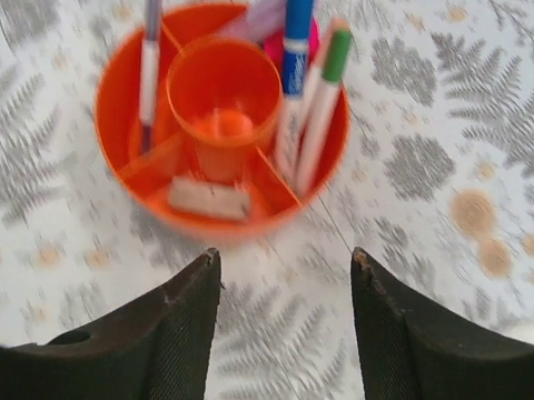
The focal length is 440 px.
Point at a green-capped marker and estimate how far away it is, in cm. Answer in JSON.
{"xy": [336, 62], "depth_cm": 25.8}
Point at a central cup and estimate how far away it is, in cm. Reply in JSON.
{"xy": [225, 91], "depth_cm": 29.1}
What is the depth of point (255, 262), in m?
0.334
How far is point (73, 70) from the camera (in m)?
0.350
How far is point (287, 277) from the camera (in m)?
0.334
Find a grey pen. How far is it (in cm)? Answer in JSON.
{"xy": [152, 12], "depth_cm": 25.6}
